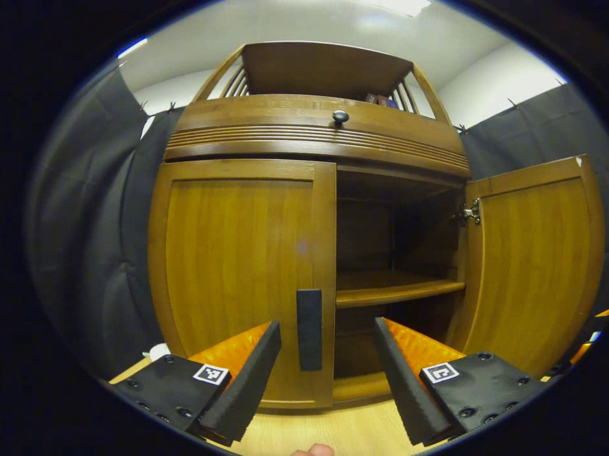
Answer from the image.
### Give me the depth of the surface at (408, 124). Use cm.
around 31 cm

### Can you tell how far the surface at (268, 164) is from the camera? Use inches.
around 11 in

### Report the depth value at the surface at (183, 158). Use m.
around 0.26 m

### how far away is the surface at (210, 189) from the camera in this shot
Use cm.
around 26 cm

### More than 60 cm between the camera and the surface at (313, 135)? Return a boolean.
false

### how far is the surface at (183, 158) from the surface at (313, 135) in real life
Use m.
around 0.21 m

